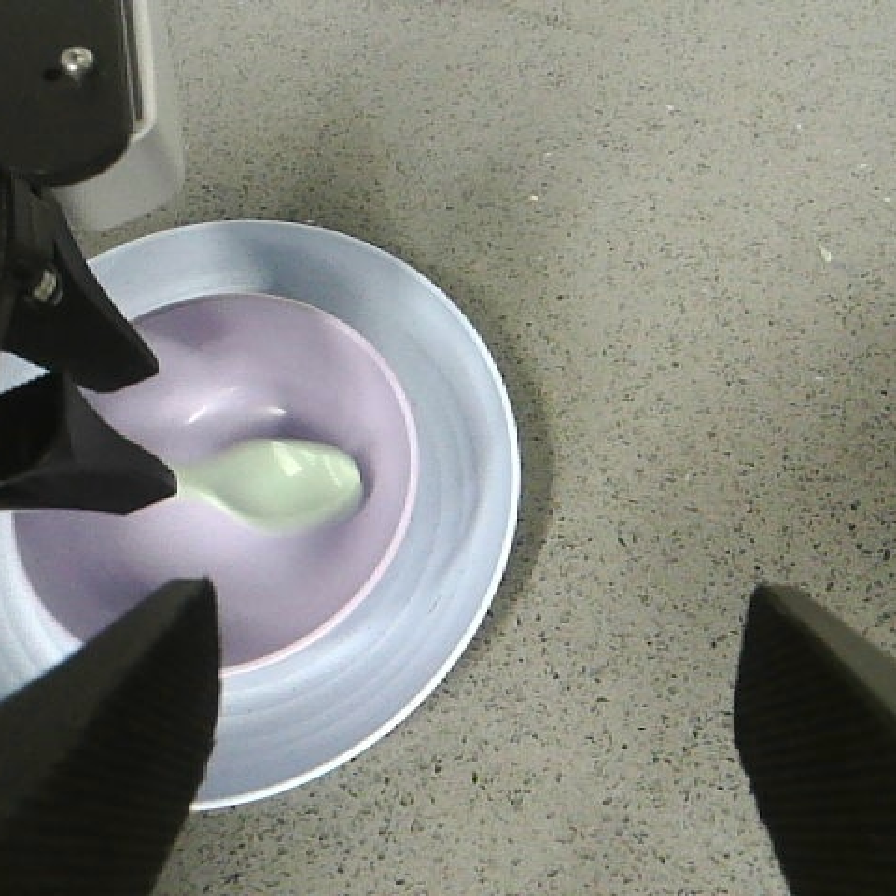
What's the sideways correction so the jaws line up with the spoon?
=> left by 7.2 cm
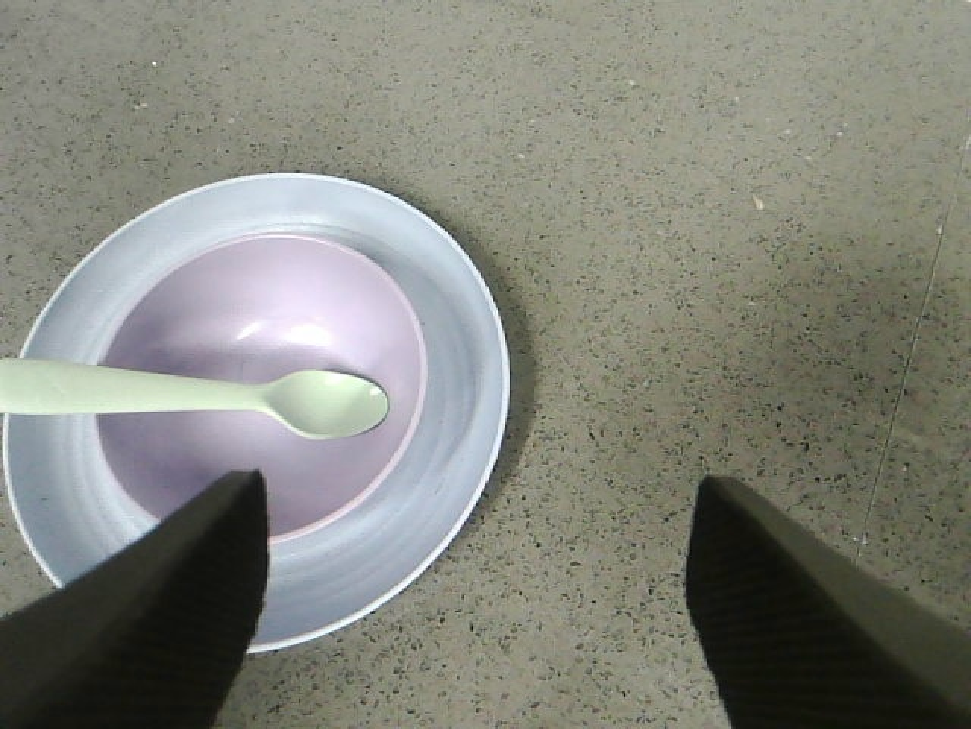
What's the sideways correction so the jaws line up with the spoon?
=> left by 7.2 cm
